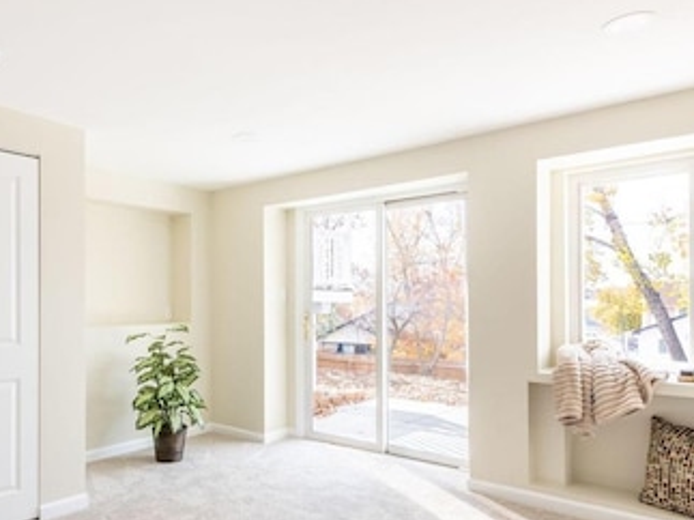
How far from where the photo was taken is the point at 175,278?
5575 millimetres

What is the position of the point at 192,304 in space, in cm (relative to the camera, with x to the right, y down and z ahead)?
(-149, 43, 543)

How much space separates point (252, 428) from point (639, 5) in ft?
13.5

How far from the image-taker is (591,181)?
4.14m

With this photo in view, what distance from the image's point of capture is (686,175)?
3.85 m

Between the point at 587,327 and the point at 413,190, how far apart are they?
1623 millimetres

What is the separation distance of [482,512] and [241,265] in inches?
117

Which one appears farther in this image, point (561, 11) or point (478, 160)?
point (478, 160)

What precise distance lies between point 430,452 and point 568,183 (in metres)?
2.17

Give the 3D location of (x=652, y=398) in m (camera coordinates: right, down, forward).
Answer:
(1.72, 0.83, 3.69)

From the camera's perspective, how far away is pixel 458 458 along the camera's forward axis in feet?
14.8

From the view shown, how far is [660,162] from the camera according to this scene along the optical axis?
3.93 m

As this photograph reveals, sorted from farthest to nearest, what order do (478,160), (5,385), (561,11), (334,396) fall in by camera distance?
1. (334,396)
2. (478,160)
3. (5,385)
4. (561,11)

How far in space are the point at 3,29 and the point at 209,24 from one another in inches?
32.7

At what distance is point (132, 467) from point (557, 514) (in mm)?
2944

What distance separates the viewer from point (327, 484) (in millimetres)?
3969

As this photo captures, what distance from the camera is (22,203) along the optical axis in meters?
3.18

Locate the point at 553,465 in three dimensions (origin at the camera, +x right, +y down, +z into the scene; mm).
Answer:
(1269, 1322, 3876)

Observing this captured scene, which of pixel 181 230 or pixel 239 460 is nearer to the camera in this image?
pixel 239 460

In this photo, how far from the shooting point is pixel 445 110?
3.65 meters

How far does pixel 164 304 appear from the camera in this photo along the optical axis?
552 centimetres

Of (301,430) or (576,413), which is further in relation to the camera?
(301,430)

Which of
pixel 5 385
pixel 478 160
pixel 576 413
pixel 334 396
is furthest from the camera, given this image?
pixel 334 396
